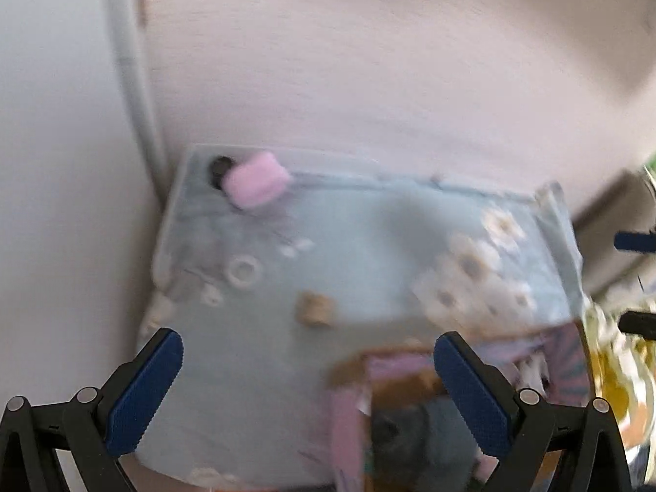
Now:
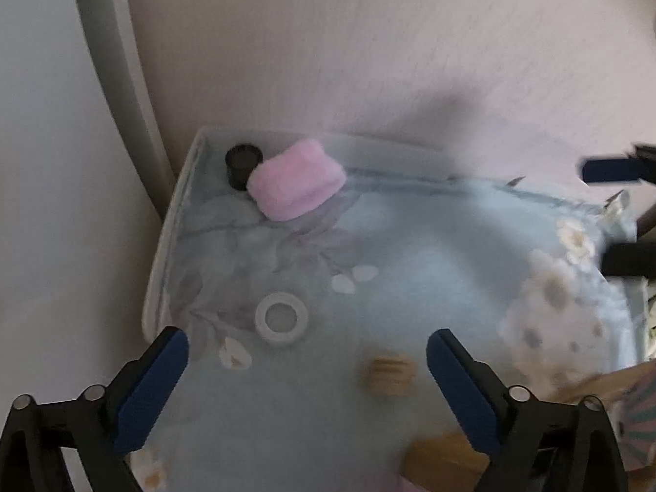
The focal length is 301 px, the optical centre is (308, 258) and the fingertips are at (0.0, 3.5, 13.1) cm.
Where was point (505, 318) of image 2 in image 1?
[419, 281]
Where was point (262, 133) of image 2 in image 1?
[236, 148]
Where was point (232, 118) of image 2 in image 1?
[213, 138]
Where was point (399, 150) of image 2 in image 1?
[336, 158]
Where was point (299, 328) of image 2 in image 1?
[256, 278]
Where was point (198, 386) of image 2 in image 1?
[186, 317]
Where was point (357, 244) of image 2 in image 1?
[300, 225]
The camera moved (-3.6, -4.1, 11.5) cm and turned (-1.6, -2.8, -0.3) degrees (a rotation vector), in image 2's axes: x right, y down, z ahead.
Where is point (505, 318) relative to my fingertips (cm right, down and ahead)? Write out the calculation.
Match in image 1: (419, 281)
Lens distortion: too large to triangulate
Depth by eye ≈ 25.6 cm
Right of the camera ≈ 20.2 cm
Down from the camera ≈ 6.2 cm
From the fingertips = (right, down, depth) − fingertips = (20.2, 6.2, 25.6) − (0.0, 3.5, 13.1) = (20.2, 2.7, 12.5) cm
Between the fingers? no
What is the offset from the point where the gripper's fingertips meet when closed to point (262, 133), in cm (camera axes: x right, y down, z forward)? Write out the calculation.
Match in image 1: (236, 148)
Lens distortion: too large to triangulate
Depth by eye ≈ 28.2 cm
Right of the camera ≈ -4.6 cm
Down from the camera ≈ -12.6 cm
From the fingertips = (right, down, depth) − fingertips = (-4.6, -12.6, 28.2) − (0.0, 3.5, 13.1) = (-4.6, -16.1, 15.1) cm
Between the fingers? no
